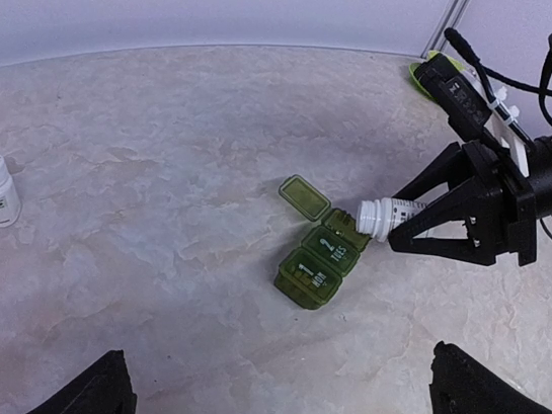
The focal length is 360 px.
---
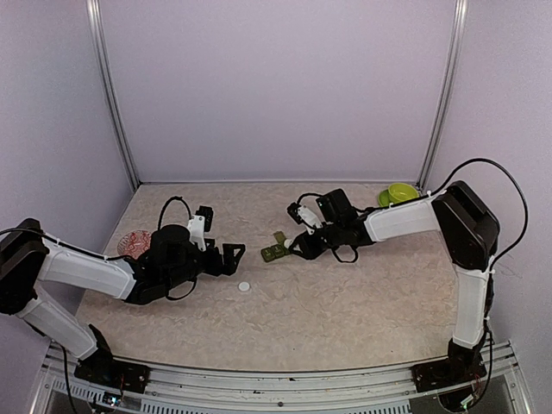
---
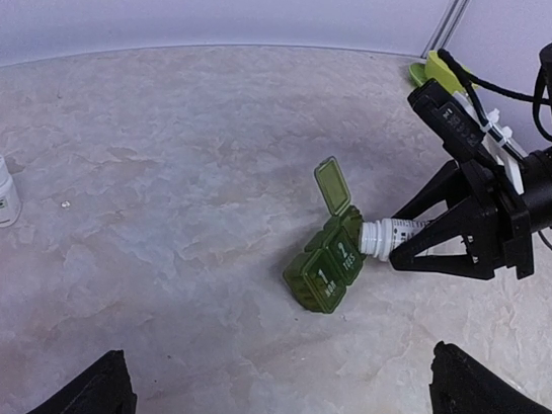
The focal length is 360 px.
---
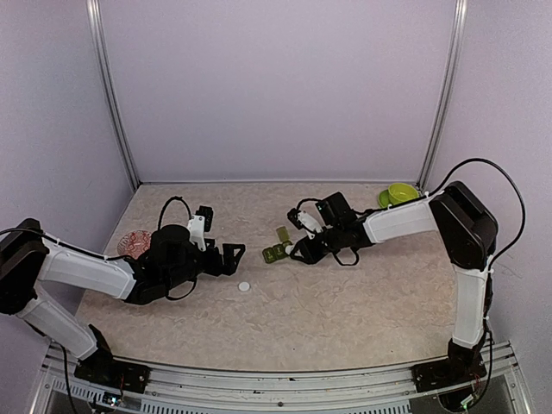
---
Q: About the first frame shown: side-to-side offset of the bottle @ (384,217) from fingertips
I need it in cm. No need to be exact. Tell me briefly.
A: My estimate is 8 centimetres to the right.
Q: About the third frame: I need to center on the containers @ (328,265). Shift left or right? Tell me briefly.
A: That's right.
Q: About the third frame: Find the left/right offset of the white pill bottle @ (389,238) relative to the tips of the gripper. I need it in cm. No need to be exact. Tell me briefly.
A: It comes to 8 centimetres to the right.
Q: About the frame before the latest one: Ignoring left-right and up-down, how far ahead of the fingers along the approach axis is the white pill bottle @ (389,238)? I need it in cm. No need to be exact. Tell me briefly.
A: About 15 centimetres along the axis.
